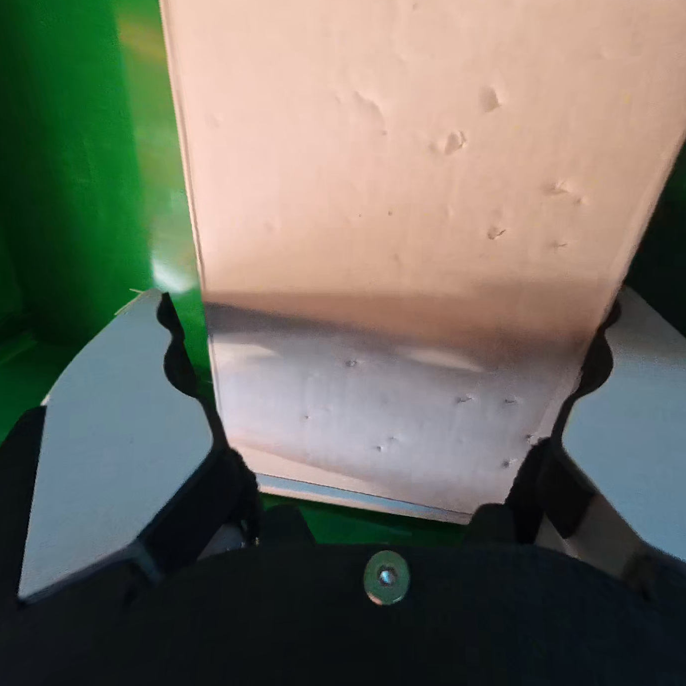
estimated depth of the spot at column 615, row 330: 89 mm.
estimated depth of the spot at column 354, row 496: 141 mm.
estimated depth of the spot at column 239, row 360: 112 mm.
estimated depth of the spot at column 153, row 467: 73 mm.
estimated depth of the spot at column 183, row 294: 186 mm.
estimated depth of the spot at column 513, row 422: 107 mm.
